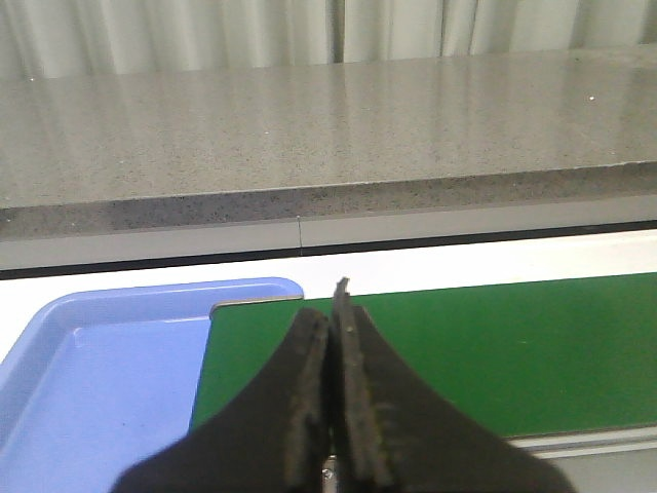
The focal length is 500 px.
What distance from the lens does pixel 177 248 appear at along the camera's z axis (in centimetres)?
61.2

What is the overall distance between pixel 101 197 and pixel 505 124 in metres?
0.548

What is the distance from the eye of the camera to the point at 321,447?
0.259 ft

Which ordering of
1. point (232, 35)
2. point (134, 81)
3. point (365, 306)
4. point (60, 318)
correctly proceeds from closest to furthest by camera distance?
point (365, 306) → point (60, 318) → point (134, 81) → point (232, 35)

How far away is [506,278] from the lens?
56.1cm

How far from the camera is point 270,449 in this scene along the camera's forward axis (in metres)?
0.061

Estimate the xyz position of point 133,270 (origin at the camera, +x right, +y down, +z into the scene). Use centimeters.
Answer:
(-23.6, 5.7, 61.1)

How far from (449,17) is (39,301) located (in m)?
0.983

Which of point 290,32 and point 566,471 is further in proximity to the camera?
point 290,32

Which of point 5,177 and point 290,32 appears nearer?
point 5,177

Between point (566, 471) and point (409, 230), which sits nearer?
point (566, 471)

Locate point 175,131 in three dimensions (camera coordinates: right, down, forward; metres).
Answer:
(-0.233, -0.138, 0.762)

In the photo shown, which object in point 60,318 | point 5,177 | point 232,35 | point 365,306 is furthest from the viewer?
point 232,35

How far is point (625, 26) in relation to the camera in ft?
3.867

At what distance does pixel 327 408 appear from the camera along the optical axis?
93mm

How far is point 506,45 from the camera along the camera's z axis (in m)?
1.189

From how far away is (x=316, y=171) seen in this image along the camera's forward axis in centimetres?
61.4

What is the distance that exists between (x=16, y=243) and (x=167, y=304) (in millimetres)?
220

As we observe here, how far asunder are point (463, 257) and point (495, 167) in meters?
0.112

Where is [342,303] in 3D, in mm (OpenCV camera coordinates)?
(3, 17, 110)

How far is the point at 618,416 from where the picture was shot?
1.036 ft

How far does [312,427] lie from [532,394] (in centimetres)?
30.7

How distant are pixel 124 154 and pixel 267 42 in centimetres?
56.0
